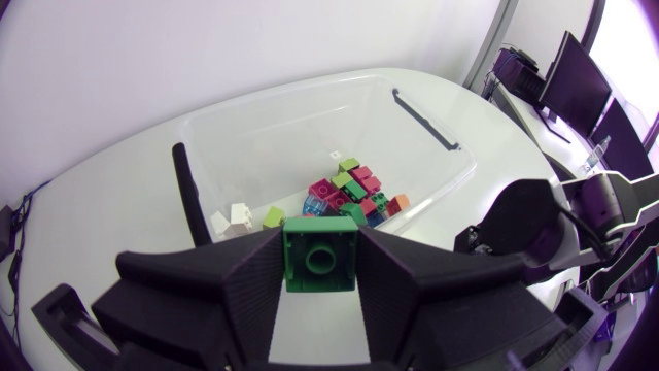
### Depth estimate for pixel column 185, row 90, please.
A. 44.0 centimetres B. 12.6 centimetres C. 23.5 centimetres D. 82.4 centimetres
A

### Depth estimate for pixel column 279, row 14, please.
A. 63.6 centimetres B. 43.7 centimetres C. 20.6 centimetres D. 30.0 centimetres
B

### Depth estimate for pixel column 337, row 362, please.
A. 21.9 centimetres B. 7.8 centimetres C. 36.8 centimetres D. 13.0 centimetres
A

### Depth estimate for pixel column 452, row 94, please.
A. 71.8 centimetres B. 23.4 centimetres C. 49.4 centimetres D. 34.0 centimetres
A

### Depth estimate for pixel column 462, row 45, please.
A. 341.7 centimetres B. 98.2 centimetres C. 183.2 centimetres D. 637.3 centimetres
B

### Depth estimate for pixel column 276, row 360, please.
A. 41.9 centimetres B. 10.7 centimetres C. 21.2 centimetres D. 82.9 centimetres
C

